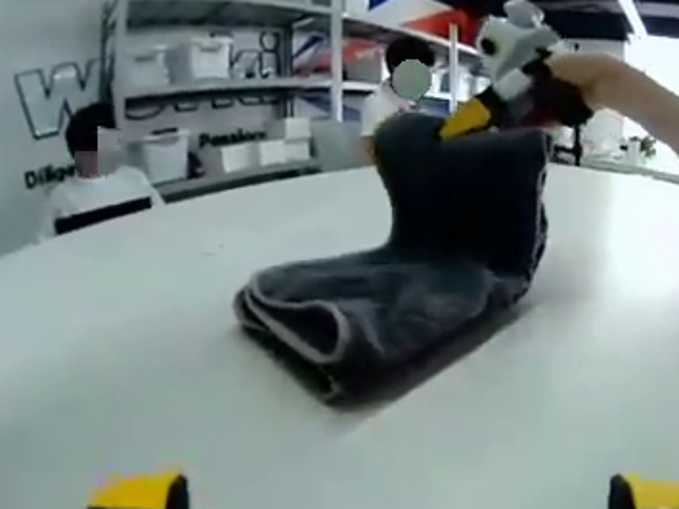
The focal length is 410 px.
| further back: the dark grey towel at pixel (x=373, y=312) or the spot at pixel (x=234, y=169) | the spot at pixel (x=234, y=169) |
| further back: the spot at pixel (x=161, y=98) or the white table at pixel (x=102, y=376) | the spot at pixel (x=161, y=98) |
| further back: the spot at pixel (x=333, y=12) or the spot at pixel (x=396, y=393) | the spot at pixel (x=333, y=12) |
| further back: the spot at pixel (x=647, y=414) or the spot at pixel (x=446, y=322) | the spot at pixel (x=446, y=322) |
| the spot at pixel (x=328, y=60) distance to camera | 299 centimetres |
